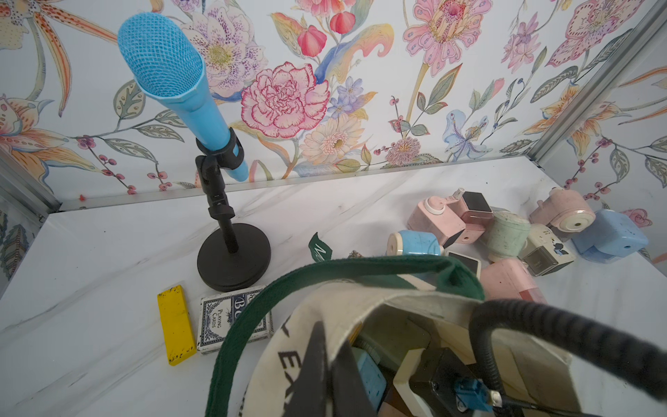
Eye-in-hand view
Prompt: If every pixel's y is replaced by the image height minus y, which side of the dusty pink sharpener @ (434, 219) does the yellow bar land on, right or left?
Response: left

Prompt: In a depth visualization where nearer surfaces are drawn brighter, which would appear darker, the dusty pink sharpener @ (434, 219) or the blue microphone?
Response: the dusty pink sharpener

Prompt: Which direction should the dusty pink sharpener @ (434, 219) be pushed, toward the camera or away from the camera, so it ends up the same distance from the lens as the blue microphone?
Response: toward the camera

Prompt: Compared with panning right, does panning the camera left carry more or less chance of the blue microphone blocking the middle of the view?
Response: more

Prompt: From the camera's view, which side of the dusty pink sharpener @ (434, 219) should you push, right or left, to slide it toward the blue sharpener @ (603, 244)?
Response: left

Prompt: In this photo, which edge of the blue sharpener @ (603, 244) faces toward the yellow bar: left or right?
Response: left

